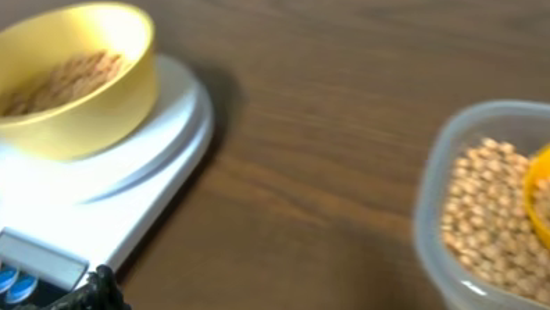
<question>If I drew a straight line from the spot at pixel (x=138, y=167) to the spot at pixel (x=68, y=132), how long would it be? Give it in cm. Digits only.</question>
<answer>4.2</answer>
<question>If I'm looking through this camera, how far away is the spot at pixel (x=138, y=15)? Give it in cm. Digits only.</question>
<answer>30.6</answer>
<question>Of the spot at pixel (x=138, y=167) and the spot at pixel (x=182, y=70), which has the smaller depth?</question>
<answer>spot at pixel (x=138, y=167)</answer>
<question>Tell me the distance between the spot at pixel (x=182, y=70) and the spot at pixel (x=138, y=15). Give it in cm. Digits only.</question>
<answer>5.0</answer>
<question>Is the spot at pixel (x=256, y=0) at less than 20 centimeters from the camera? Write 1 for yes and 0 for no.</question>
<answer>0</answer>
<question>Tell which is farther away: the spot at pixel (x=471, y=305) or the spot at pixel (x=68, y=132).</question>
<answer>spot at pixel (x=68, y=132)</answer>
